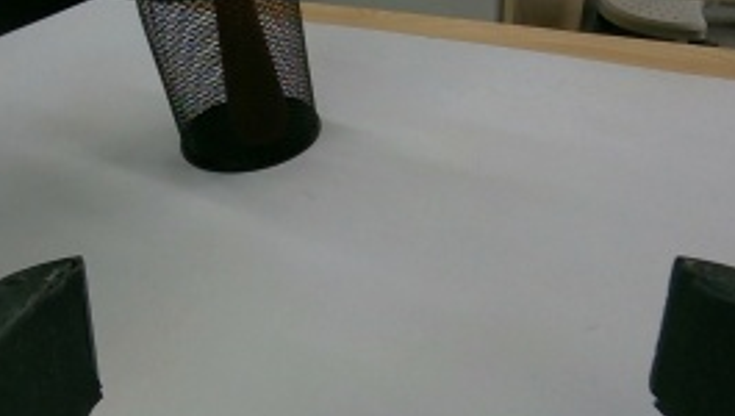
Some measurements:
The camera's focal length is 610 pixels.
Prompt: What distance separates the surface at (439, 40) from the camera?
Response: 45.3cm

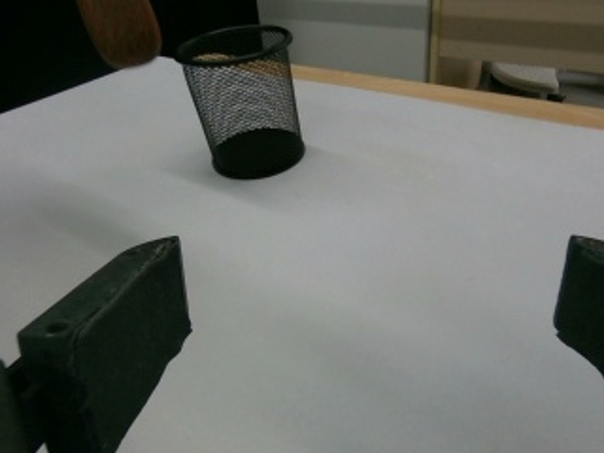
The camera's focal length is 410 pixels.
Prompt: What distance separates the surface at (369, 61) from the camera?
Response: 157.3cm

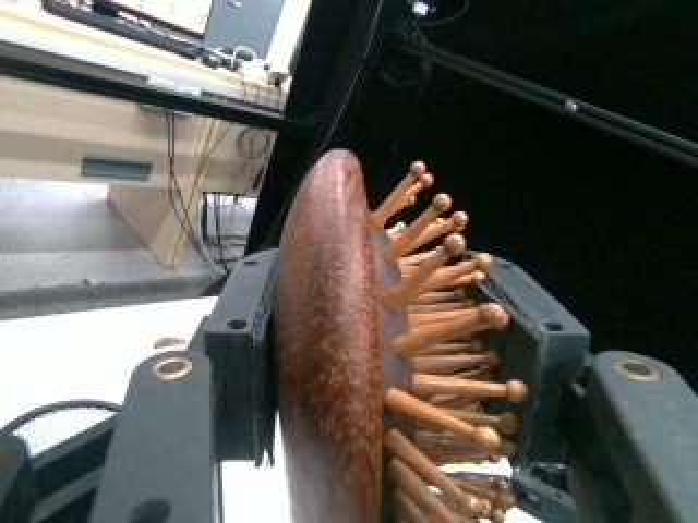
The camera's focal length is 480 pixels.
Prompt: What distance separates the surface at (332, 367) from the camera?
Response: 7.0cm

